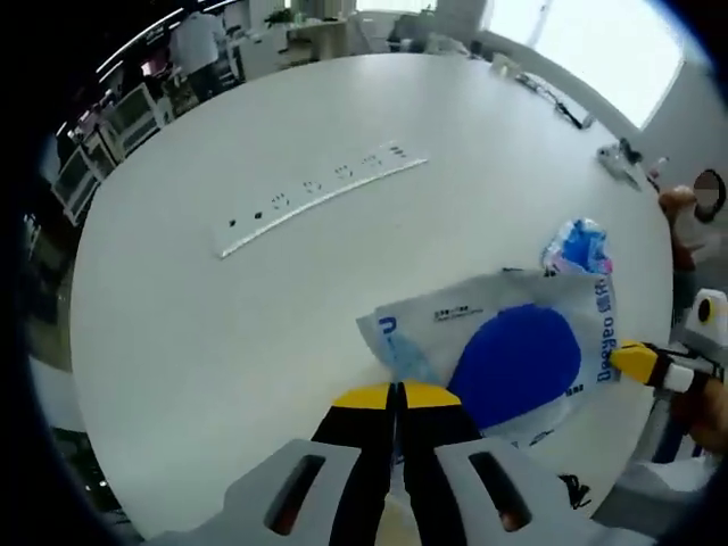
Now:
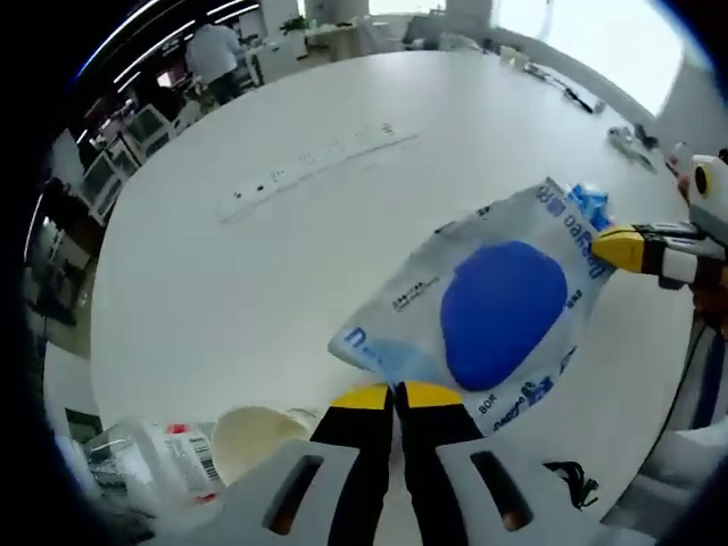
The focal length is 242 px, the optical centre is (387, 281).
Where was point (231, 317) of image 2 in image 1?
[251, 375]
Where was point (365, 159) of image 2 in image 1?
[377, 188]
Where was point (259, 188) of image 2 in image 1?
[257, 215]
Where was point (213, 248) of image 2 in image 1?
[211, 289]
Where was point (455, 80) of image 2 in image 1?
[452, 91]
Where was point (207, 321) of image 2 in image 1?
[221, 378]
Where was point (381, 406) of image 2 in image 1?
on the gripper
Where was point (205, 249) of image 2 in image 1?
[201, 290]
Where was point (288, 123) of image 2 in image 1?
[281, 133]
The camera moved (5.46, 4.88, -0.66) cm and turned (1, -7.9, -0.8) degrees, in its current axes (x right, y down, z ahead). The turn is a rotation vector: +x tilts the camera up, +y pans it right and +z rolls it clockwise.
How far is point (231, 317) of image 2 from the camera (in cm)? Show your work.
Same point in image 1: (251, 375)
Lens distortion: too large to triangulate
Depth by eye ≈ 19.5 cm
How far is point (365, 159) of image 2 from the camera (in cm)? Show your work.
Same point in image 1: (377, 188)
Lens distortion: too large to triangulate
Depth by eye ≈ 27.9 cm
